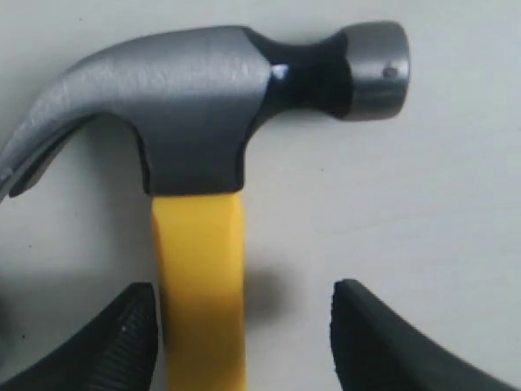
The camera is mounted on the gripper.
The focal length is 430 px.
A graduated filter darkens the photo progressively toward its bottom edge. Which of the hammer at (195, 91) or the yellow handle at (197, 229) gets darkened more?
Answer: the yellow handle
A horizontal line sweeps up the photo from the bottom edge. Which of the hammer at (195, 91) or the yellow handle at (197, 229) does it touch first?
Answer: the yellow handle
